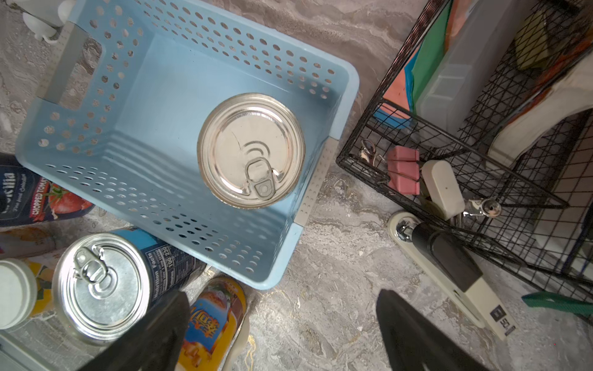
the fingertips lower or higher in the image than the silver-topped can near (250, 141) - Lower.
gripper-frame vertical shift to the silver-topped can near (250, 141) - Up: 41 mm.
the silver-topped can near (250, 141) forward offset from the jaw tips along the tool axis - 103 mm.
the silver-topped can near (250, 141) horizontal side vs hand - Left.
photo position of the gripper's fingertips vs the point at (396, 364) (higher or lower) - Higher.
